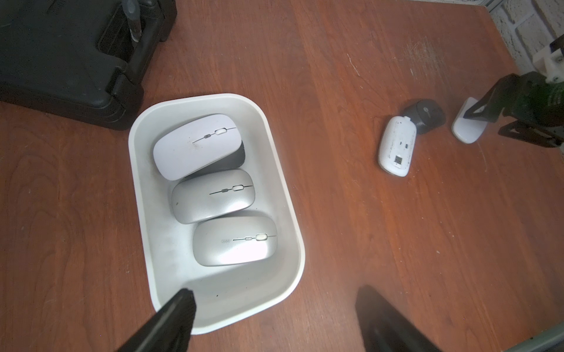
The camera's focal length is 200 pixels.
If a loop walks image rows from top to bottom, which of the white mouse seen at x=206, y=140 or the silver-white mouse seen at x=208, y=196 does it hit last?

the silver-white mouse

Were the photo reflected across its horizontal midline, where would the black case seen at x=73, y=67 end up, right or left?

left

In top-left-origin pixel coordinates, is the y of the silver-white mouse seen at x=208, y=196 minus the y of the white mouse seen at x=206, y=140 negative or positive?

positive

